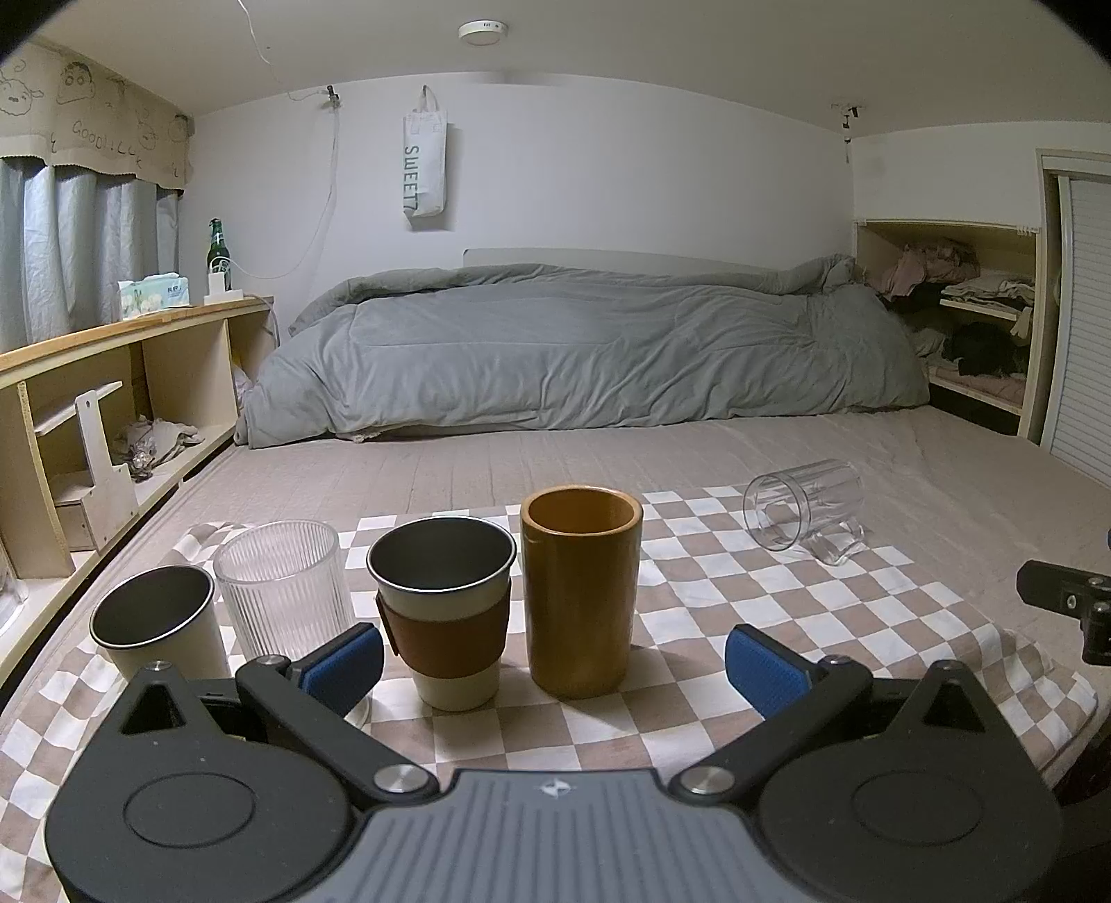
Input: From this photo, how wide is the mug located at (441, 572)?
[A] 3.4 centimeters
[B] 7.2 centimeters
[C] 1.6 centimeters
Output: [B] 7.2 centimeters
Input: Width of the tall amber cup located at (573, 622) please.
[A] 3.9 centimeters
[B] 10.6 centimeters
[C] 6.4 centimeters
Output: [C] 6.4 centimeters
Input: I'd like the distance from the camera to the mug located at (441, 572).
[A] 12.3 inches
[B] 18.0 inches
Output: [A] 12.3 inches
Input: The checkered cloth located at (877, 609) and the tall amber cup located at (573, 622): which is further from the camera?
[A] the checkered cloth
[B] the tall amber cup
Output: [A] the checkered cloth
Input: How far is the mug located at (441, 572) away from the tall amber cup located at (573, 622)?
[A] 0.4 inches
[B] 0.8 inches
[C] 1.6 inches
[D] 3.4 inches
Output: [D] 3.4 inches
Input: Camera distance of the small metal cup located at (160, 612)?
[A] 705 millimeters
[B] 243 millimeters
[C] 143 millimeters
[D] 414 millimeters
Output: [B] 243 millimeters
